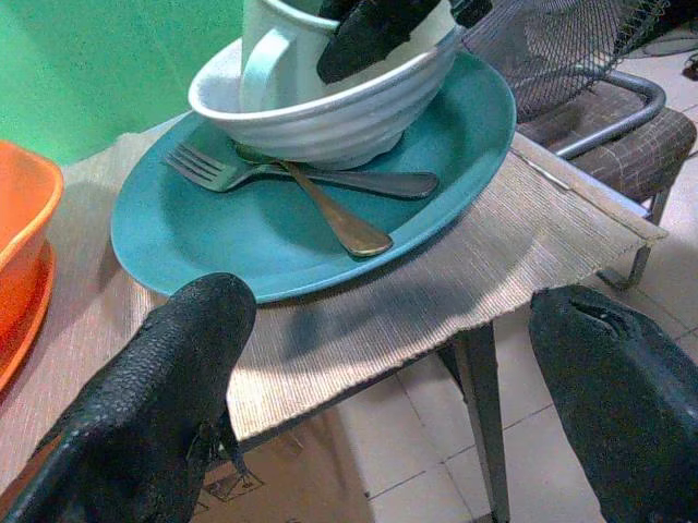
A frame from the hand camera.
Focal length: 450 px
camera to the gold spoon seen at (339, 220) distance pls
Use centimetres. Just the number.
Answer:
18.4
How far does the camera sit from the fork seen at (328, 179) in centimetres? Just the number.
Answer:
22.5
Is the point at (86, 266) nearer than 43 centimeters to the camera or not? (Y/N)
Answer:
Y
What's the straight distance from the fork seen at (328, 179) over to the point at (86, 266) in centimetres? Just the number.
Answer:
15.5
